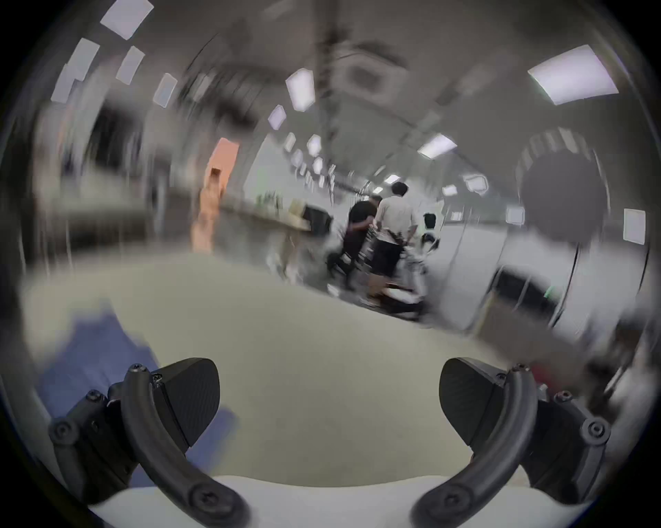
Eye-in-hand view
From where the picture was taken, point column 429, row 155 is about 3949 mm away.
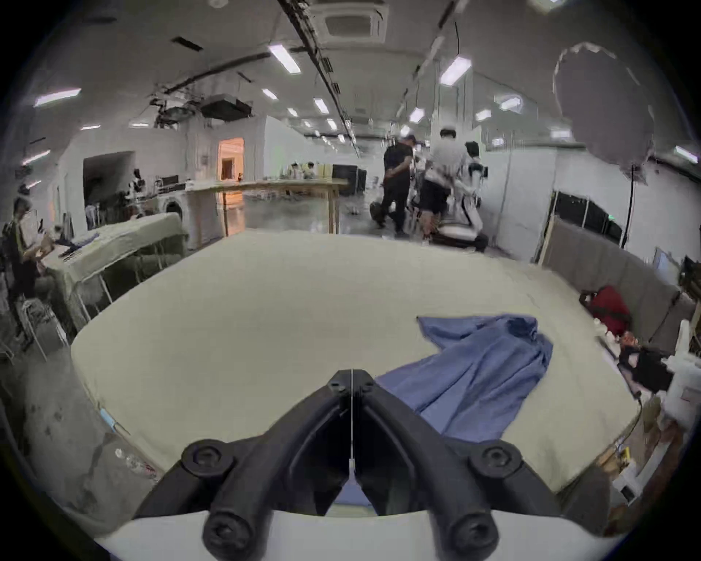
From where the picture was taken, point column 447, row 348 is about 348 mm away.
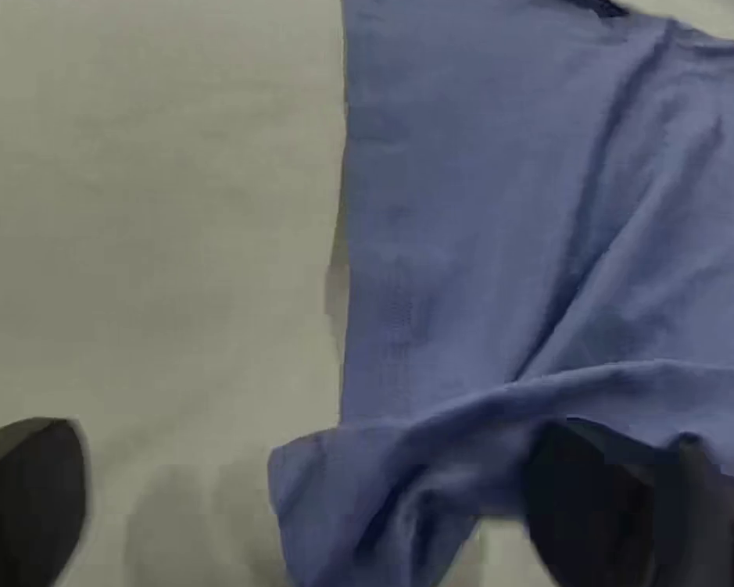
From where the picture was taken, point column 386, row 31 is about 265 mm away.
